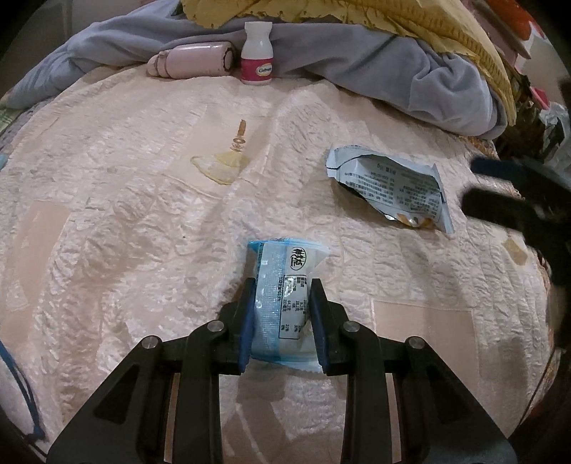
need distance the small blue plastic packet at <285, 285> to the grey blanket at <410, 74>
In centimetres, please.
32.1 centimetres
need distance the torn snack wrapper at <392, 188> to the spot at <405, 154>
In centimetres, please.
10.1 centimetres
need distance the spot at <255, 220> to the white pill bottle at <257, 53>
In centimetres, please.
27.8 centimetres
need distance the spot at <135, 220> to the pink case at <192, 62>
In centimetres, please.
29.2 centimetres
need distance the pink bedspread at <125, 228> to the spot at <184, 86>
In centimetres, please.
25.4 centimetres
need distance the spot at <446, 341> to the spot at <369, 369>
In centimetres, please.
11.5 centimetres
